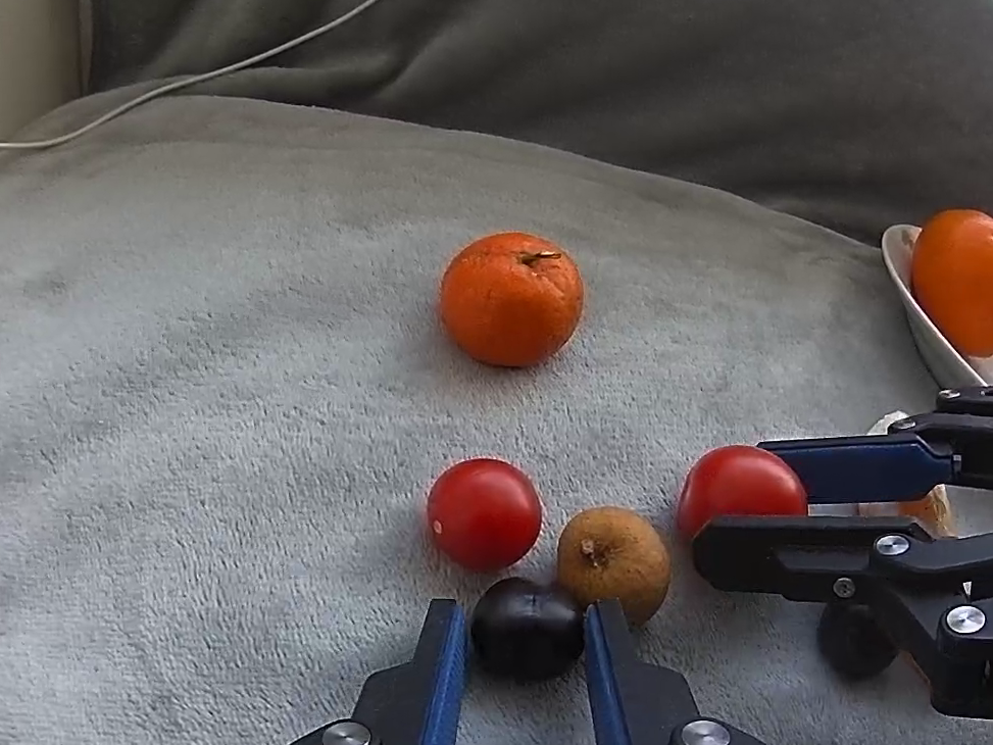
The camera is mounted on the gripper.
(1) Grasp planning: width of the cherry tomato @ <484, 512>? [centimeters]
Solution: 2.5
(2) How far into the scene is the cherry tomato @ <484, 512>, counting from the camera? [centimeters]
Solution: 13.2
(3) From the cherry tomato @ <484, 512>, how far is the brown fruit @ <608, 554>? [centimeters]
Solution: 2.8
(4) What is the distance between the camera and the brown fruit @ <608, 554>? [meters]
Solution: 0.133
